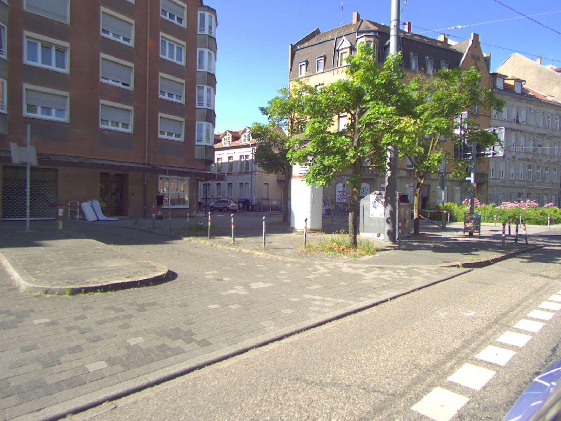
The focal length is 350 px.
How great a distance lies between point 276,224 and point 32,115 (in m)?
14.4

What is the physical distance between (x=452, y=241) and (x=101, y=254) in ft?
38.6

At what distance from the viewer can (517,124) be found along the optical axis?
44608mm

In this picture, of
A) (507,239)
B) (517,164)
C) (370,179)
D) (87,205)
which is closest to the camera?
(507,239)

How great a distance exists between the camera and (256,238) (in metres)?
12.4

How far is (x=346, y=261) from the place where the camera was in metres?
8.87

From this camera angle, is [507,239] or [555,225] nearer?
[507,239]

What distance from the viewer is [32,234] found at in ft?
35.9

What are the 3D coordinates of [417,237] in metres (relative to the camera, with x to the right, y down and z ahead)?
(5.29, 1.01, 13.69)

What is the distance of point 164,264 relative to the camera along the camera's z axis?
739cm

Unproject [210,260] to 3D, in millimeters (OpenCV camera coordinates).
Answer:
(-1740, 1186, 8606)

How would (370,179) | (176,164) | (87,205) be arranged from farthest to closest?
(370,179), (176,164), (87,205)

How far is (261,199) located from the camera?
45.0 meters

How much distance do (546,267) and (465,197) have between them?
35.2 m

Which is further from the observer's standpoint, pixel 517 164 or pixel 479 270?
pixel 517 164

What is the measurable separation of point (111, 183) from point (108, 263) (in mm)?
19239

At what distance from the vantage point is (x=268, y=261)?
865cm

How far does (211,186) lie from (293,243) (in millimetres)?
39869

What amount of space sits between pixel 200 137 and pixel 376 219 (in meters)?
16.6

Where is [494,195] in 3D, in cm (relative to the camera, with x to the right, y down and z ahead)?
(2615, -178, 4369)

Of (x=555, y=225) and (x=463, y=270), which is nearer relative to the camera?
(x=463, y=270)

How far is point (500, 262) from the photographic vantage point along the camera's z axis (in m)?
9.86

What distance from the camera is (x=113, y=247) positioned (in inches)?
390
